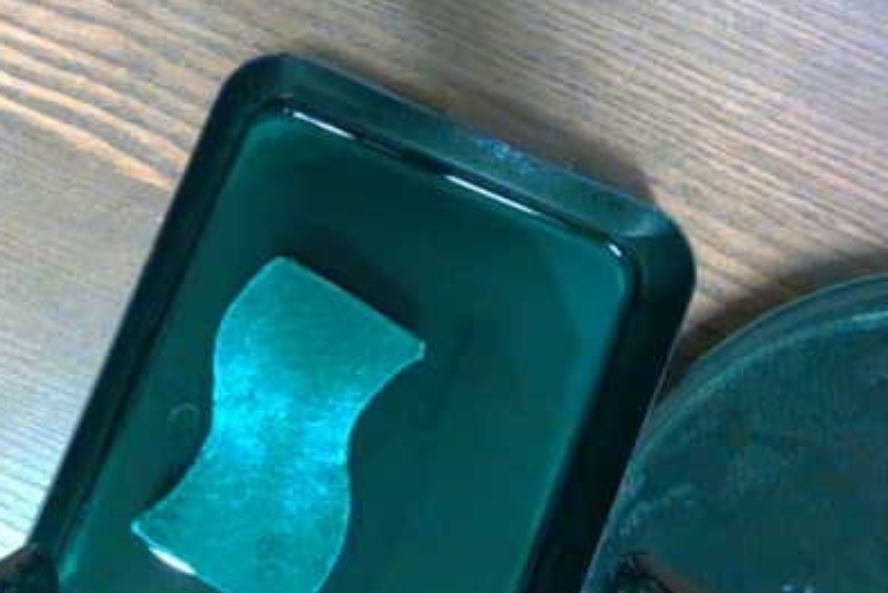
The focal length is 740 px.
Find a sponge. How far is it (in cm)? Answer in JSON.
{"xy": [276, 440], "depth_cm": 26.7}
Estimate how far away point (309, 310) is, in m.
0.267
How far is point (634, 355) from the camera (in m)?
0.293
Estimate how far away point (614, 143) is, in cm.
31.2
